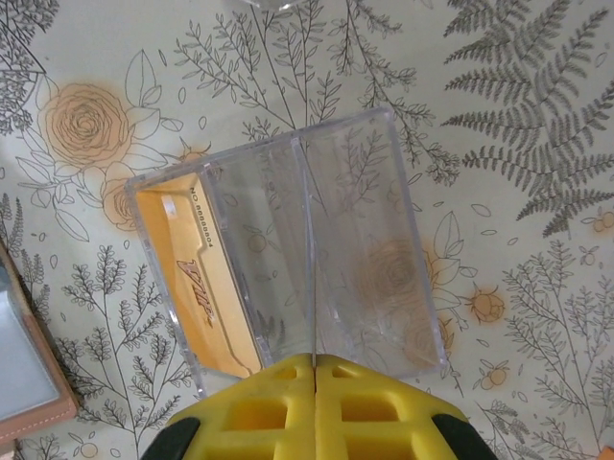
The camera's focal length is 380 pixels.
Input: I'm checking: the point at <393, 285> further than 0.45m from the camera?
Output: no
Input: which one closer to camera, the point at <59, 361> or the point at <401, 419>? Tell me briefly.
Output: Closer: the point at <401, 419>
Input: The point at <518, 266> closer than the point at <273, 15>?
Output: no
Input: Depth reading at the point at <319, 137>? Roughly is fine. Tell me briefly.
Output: Close to 0.19m.
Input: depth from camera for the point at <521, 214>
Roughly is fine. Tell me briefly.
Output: Somewhere near 0.20m.
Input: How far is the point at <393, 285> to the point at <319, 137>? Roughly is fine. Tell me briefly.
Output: About 0.09m.
